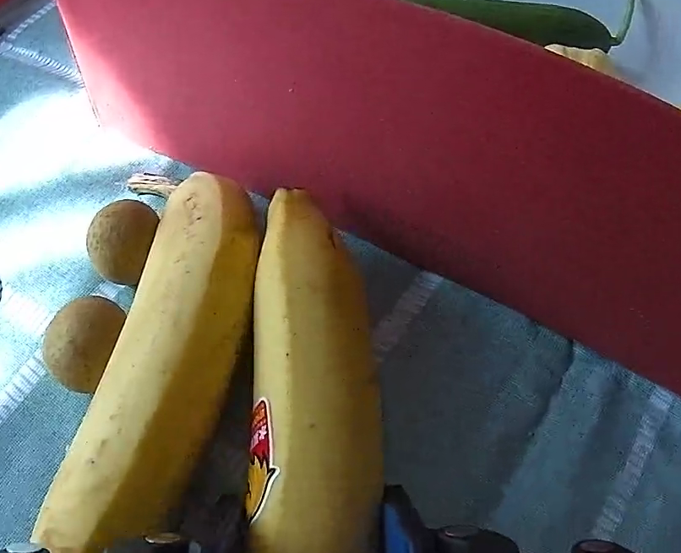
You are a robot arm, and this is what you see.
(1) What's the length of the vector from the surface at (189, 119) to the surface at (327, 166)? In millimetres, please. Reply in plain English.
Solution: distance from the surface at (189, 119) to the surface at (327, 166) is roughly 55 millimetres
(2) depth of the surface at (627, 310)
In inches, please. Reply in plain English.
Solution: The surface at (627, 310) is at a depth of 6.8 inches.
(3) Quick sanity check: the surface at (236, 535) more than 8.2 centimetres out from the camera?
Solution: yep
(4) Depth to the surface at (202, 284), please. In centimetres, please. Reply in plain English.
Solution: The camera sees the surface at (202, 284) at a depth of 17.3 centimetres.
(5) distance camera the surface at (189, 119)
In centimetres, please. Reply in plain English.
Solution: In camera coordinates, the surface at (189, 119) has a depth of 21.3 centimetres.
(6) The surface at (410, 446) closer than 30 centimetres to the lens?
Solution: yep
